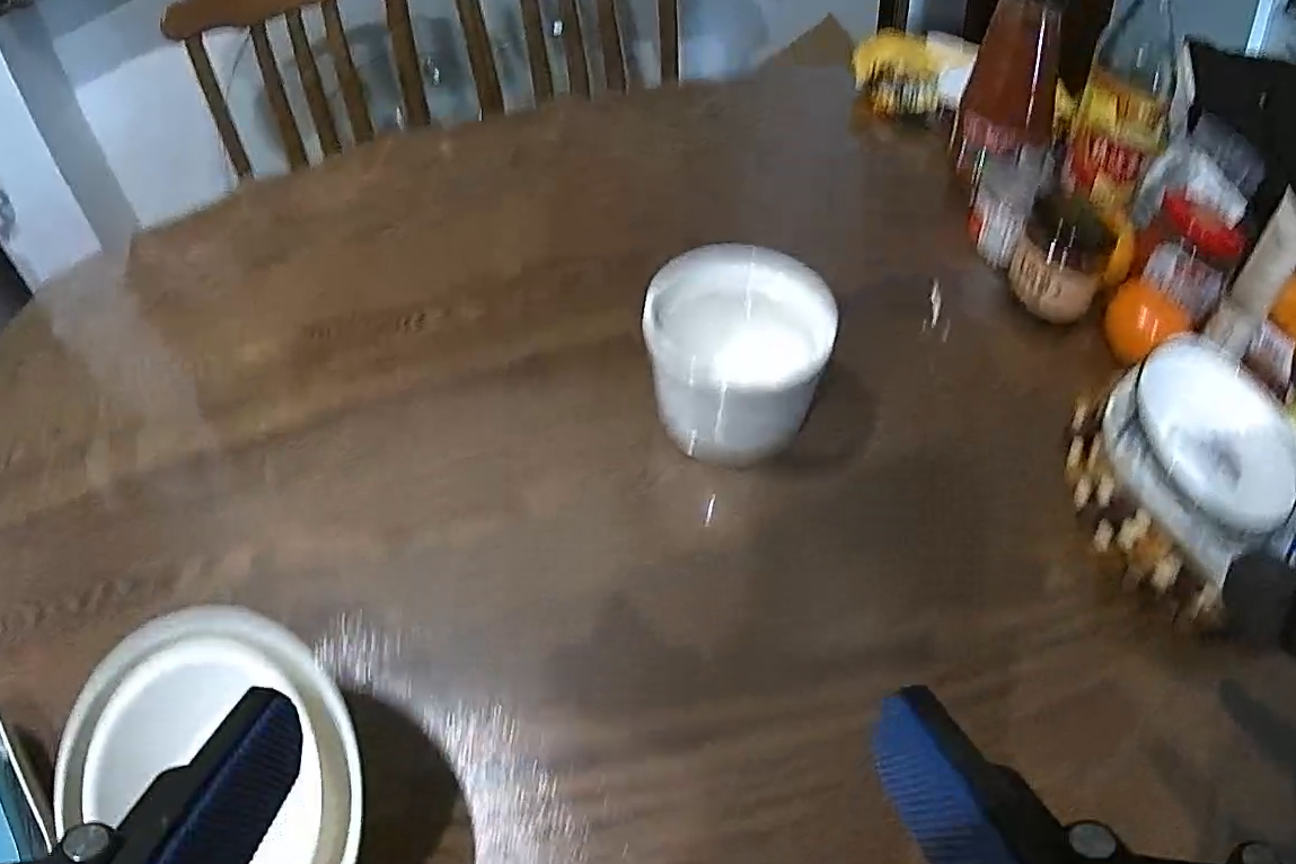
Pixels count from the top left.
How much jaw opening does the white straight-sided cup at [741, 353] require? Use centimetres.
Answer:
7.7 centimetres
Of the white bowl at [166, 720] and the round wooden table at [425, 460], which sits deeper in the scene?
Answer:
the round wooden table
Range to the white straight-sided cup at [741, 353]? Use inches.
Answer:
12.9 inches
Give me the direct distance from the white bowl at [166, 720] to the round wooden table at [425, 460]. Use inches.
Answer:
7.0 inches
